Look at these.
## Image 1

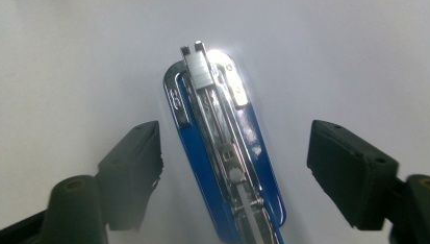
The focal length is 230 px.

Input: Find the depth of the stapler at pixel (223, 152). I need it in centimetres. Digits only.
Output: 13.6
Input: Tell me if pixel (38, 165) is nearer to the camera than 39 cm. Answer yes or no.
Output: yes
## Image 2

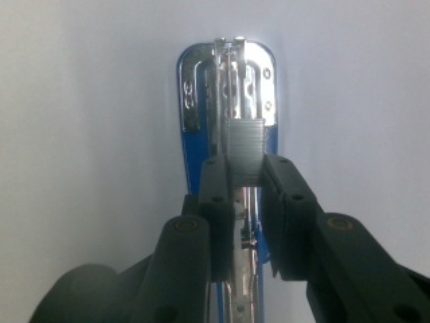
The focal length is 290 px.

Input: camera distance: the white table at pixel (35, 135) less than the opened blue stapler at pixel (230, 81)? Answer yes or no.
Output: no
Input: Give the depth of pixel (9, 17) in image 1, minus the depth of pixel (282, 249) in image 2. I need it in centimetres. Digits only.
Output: 11.5
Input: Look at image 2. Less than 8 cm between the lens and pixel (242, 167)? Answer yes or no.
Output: no
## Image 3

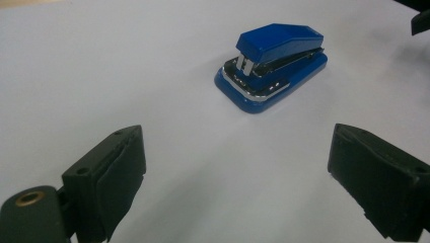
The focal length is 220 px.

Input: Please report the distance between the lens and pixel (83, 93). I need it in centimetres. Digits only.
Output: 17.8
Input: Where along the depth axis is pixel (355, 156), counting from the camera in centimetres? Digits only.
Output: 7.9
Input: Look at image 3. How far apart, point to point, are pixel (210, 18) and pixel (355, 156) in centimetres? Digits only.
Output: 25.1
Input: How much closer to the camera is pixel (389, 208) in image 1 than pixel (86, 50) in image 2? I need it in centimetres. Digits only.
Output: 10.5
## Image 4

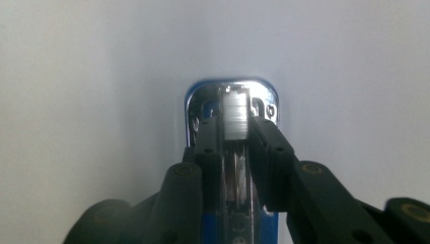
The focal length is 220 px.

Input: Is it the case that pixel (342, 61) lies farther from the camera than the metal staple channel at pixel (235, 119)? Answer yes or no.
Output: yes
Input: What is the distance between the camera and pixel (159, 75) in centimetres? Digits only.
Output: 14.1
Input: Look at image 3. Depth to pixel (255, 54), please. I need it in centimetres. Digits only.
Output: 16.4
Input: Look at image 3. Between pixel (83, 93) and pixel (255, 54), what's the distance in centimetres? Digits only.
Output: 14.0
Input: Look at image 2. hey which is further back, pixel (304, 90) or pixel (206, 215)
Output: pixel (304, 90)
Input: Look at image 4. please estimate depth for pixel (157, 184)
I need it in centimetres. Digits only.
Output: 14.6
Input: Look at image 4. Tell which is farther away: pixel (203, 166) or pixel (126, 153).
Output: pixel (126, 153)
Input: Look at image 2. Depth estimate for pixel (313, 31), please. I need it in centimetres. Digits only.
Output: 17.2
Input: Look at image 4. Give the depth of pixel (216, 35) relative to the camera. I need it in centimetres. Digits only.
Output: 13.8
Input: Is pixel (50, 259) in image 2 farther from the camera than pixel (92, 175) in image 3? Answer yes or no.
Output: yes
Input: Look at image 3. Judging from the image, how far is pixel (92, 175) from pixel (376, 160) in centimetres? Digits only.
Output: 8.7
